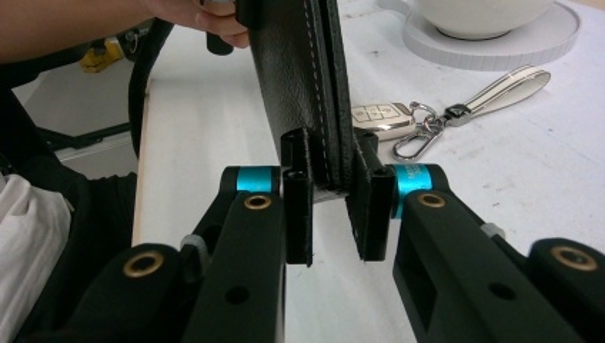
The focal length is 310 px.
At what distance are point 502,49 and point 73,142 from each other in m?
1.69

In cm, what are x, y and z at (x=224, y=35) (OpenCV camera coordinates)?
(-6.8, -11.8, 26.9)

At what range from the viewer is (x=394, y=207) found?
0.09 m

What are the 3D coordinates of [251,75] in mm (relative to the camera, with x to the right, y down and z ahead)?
(-58, -110, 356)

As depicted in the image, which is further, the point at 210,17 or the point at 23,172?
the point at 23,172

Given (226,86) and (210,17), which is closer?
(210,17)

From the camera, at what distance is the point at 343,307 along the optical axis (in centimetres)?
16.2

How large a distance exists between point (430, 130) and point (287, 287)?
0.16 meters

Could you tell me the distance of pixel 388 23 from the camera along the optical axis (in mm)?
394

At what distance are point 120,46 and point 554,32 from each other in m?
2.38

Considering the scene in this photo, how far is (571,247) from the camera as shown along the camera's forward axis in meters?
0.06

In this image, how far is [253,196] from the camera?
78 mm

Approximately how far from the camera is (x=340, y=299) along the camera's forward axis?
0.17 metres

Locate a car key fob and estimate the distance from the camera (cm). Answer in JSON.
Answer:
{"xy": [381, 113], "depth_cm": 24.3}

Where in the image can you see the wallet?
[300, 70]

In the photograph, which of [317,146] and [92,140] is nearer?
[317,146]

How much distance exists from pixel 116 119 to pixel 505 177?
68.80 inches

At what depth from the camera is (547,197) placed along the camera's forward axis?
18.7 cm

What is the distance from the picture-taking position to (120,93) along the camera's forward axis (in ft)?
5.74
